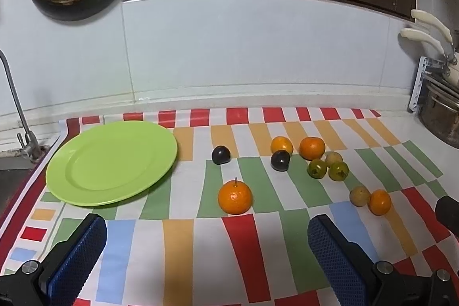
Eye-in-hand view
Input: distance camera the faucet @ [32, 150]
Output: 39.9 cm.
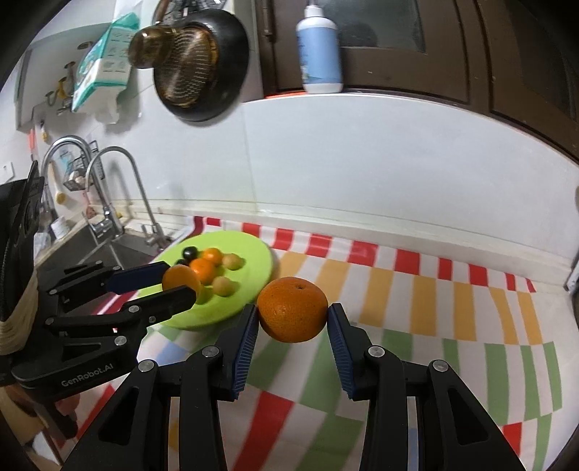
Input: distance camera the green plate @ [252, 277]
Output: 31.1 cm.
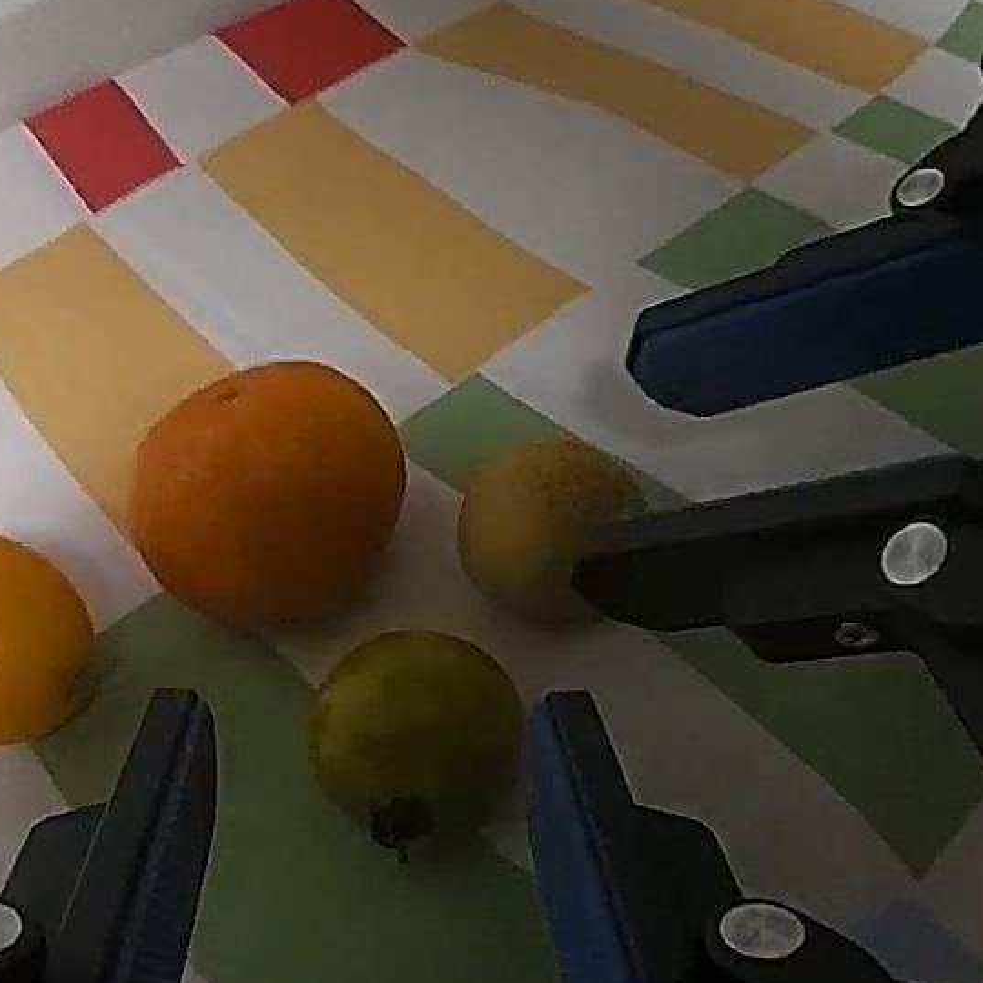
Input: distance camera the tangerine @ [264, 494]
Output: 15.5 cm.
